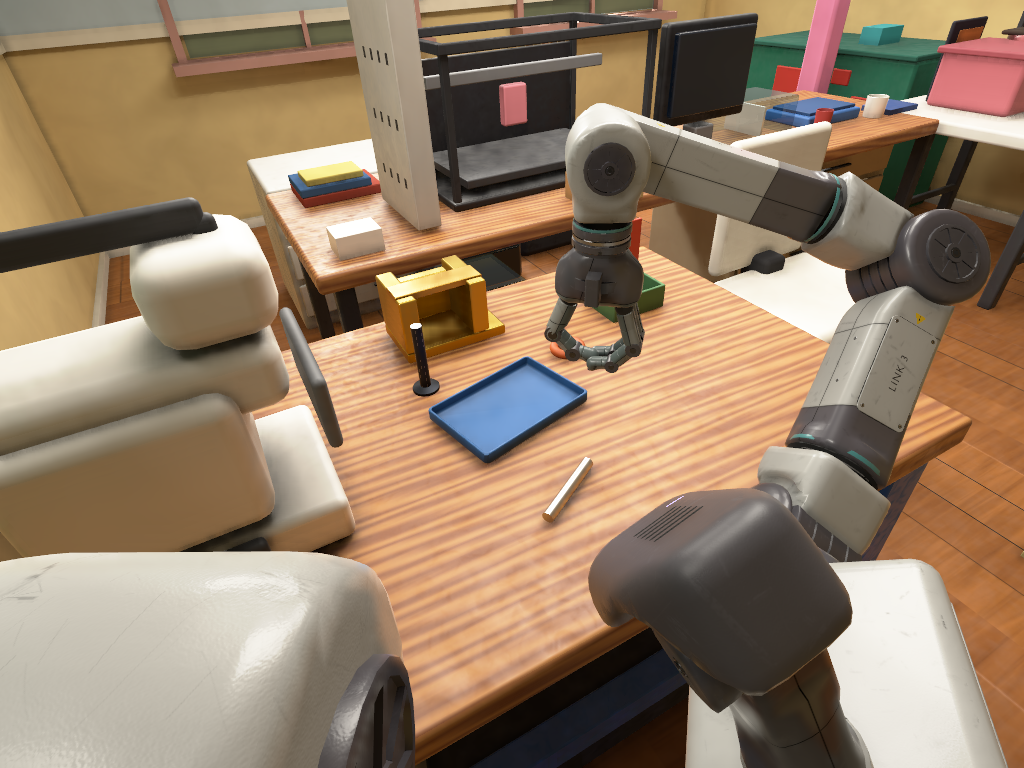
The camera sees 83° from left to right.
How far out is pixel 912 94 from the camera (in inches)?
126.64

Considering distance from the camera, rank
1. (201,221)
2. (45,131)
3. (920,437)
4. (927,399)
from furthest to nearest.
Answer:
(45,131) → (927,399) → (920,437) → (201,221)

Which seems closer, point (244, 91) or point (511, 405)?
point (511, 405)

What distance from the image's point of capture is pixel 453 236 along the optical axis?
1804 mm

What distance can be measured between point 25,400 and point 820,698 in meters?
0.784

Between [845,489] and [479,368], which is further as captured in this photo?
[479,368]

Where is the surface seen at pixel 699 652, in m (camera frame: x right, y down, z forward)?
(0.070, 0.101, 0.215)

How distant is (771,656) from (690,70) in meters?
2.349

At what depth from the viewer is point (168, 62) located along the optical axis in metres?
3.432

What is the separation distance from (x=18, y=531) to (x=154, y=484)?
0.457ft

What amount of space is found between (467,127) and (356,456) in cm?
177.7

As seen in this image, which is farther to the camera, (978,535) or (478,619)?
(978,535)

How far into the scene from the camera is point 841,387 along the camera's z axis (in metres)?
0.581

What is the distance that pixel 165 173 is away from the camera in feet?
12.165

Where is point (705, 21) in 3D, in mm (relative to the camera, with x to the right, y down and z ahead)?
(696, -1304, 2070)

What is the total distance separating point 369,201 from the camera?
210.5cm

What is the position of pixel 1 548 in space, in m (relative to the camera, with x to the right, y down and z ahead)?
(-0.636, 0.205, 0.717)

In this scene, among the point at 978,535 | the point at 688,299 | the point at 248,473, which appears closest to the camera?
the point at 248,473

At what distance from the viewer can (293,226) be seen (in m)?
1.938

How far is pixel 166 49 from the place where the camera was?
3398 millimetres

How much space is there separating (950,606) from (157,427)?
0.771 metres

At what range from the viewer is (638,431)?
105.3cm

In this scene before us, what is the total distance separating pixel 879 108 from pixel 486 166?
1948 millimetres
